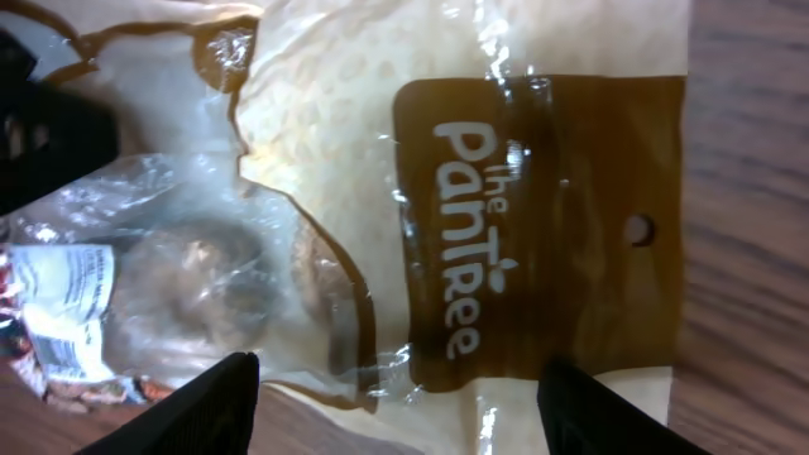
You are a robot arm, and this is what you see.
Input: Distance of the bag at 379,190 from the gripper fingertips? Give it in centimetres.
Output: around 4.6 centimetres
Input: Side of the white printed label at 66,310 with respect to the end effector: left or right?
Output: left
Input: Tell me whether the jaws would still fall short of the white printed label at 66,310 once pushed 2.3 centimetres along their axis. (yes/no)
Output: yes
